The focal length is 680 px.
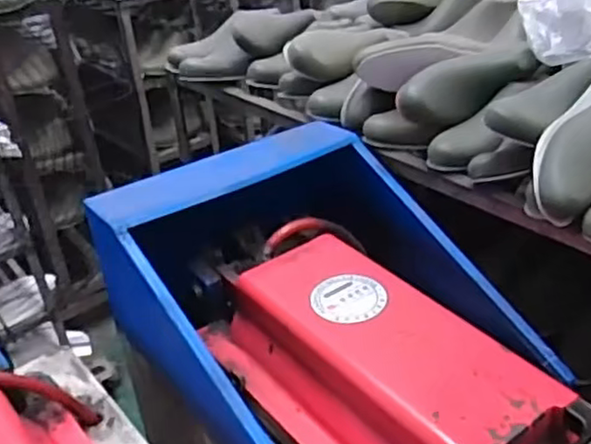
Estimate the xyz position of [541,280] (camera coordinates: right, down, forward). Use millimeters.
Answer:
(398, 95, 1063)

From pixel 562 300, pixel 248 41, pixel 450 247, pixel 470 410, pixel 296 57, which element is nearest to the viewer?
pixel 470 410

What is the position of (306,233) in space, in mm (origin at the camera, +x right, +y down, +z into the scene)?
(19, 18, 1022)

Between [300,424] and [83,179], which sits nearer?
[300,424]

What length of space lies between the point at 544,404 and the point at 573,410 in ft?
0.098

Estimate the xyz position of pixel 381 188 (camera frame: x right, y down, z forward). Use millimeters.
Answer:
(133, -51, 1023)

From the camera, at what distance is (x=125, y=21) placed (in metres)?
1.965

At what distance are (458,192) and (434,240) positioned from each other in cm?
8.9

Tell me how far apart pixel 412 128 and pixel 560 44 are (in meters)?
0.247

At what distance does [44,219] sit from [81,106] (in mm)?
351

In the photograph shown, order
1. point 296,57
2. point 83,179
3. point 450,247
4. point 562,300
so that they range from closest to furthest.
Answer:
point 450,247 → point 562,300 → point 296,57 → point 83,179

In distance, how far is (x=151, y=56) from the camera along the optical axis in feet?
6.906

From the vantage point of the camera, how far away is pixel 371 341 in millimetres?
784

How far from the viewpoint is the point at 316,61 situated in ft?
3.682

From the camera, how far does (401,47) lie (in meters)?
1.065

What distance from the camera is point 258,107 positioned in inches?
51.16

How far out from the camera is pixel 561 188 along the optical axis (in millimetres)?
807

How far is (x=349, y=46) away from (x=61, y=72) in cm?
118.7

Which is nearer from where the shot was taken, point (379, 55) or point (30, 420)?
point (30, 420)

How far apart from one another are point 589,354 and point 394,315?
0.391 meters

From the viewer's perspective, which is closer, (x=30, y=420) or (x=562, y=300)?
(x=30, y=420)

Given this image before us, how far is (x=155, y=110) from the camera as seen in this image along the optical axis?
213.0 cm

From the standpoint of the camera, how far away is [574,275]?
1.005 meters
